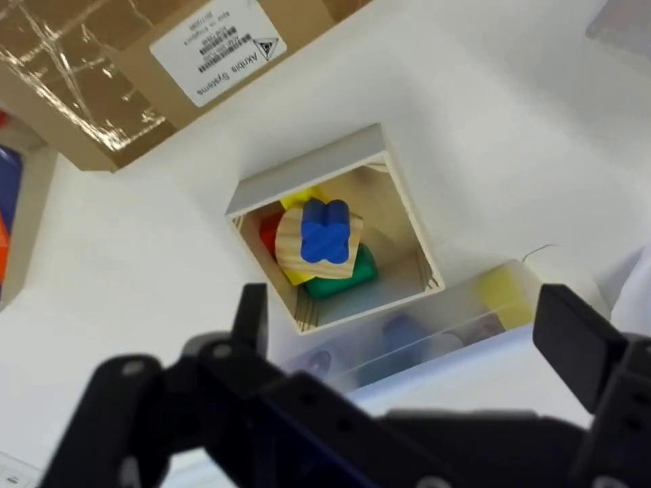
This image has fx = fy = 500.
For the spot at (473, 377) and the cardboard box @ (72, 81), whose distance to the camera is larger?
It would be the spot at (473, 377).
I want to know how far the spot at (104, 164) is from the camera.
Around 0.356 m.
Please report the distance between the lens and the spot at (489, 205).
Somewhere near 0.435 m.
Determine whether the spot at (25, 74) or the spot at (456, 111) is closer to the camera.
The spot at (25, 74).
